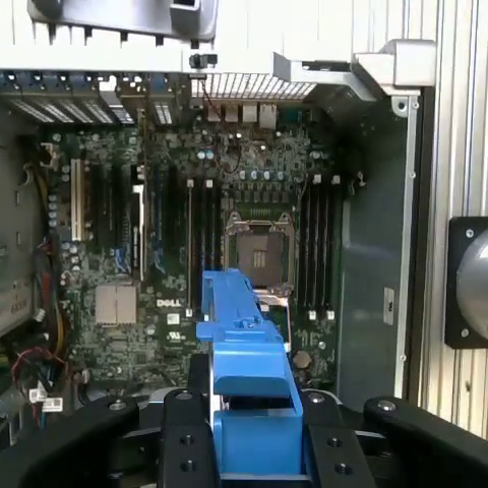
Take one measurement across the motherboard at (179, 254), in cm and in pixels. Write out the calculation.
True size ≈ 30.5 cm
Endpoints: (61, 261), (338, 247)
Apparent size = √((338 - 61)² + (261 - 247)²) = 277 px
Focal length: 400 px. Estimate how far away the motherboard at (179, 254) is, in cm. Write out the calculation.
Depth = focal length · true size / apparent size = 400 · 30.5 / 277 = 44.0 cm
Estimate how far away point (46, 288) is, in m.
0.366
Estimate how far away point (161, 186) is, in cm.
42.9
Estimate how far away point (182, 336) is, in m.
0.446
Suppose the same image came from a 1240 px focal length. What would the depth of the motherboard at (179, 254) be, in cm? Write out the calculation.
Depth = focal length · true size / apparent size = 1240 · 30.5 / 277 = 136.5 cm
